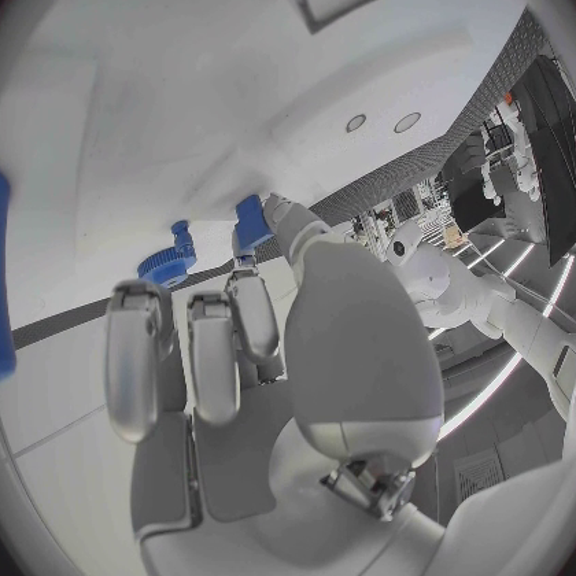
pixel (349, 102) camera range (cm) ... 6.8
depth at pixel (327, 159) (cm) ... 12.1
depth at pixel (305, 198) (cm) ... 18.8
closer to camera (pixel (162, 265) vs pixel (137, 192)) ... pixel (137, 192)
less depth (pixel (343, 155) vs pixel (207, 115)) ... pixel (207, 115)
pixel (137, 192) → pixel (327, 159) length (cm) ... 12.3
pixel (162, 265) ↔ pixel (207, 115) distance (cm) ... 12.9
